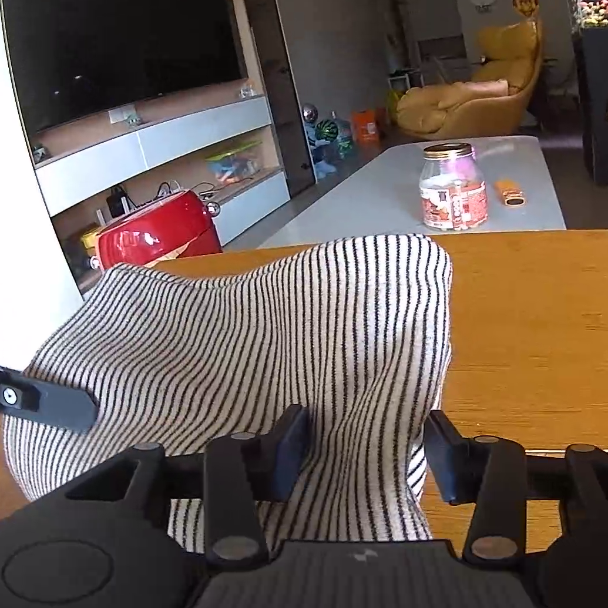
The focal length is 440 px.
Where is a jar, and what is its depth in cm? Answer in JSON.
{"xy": [453, 189], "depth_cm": 71.4}
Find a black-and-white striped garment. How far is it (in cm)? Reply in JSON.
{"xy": [338, 329], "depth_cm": 14.8}
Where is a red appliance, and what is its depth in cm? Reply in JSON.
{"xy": [172, 226], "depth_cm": 75.9}
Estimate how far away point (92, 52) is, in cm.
141.4
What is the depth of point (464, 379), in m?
0.234
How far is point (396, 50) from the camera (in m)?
5.432
